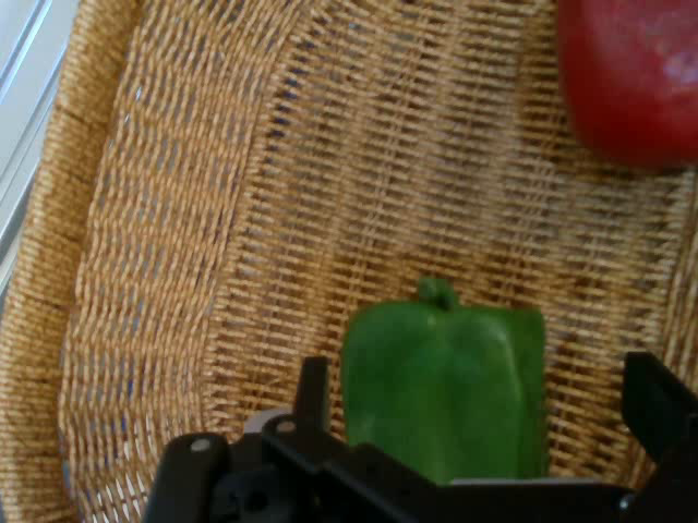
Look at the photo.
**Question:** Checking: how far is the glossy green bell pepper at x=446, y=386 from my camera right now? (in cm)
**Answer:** Around 20.3 cm.

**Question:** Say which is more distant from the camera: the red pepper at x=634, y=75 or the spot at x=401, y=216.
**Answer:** The spot at x=401, y=216.

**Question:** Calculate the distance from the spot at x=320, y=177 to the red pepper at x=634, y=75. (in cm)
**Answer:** Around 13.2 cm.

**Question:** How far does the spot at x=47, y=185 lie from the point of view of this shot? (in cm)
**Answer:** Around 23.7 cm.

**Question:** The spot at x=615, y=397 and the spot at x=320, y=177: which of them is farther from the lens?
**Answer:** The spot at x=320, y=177.

